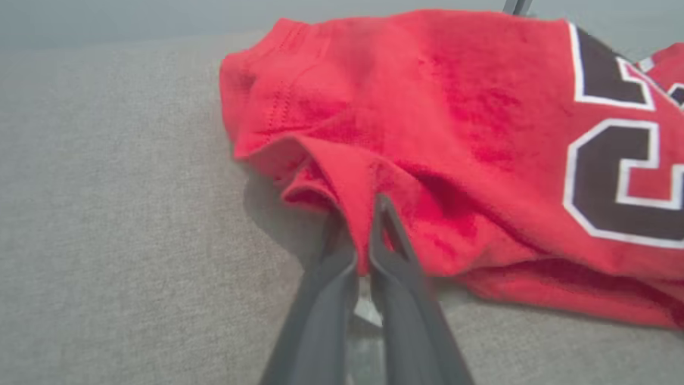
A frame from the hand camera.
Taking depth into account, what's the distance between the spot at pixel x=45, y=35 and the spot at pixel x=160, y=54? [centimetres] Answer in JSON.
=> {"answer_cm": 42.5}
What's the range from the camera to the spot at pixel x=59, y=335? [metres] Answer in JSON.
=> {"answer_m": 0.132}
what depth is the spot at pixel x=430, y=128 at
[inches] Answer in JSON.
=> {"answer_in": 5.4}
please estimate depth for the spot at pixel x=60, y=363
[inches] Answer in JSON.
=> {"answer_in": 5.0}
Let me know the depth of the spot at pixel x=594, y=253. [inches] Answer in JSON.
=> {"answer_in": 4.8}
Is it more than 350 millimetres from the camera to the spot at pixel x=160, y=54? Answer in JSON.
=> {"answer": false}
